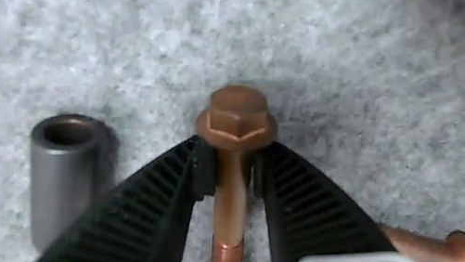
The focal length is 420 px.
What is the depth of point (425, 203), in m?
0.137
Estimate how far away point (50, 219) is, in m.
0.120
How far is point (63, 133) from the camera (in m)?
0.120
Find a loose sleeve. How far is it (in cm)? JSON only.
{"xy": [66, 168], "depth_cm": 11.4}
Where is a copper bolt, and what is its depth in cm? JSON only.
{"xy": [235, 126], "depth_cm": 10.5}
